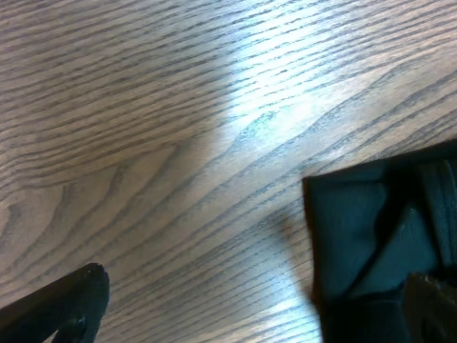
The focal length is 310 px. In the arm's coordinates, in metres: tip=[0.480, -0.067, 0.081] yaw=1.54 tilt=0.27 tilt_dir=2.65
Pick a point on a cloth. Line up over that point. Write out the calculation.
Cloth: at (443, 211)
Going straight down, the gripper lands at: (237, 197)
Gap right in the image ≈ 0.091 m
Gap up in the image ≈ 0.007 m, after correcting for the viewing angle (in raw pixels, the point is below the landing spot)
Image right, in the arm's axes = (cos(yaw), sin(yaw)) = (cos(1.54), sin(1.54)) = (0.031, 1.000)
Image up, in the arm's axes = (-sin(yaw), cos(yaw)) = (-1.000, 0.031)
Move = gap right × image right + gap up × image up = 0.091 × (0.031, 1.000) + 0.007 × (-1.000, 0.031) = (-0.004, 0.091) m
Target = tip + move = (0.480, -0.067) + (-0.004, 0.091) = (0.476, 0.024) m
Length of the move = √((-0.004)² + 0.091²) = 0.091 m
Lined up before moving (within 0.02 m)? 0.091 ≥ 0.02, so no
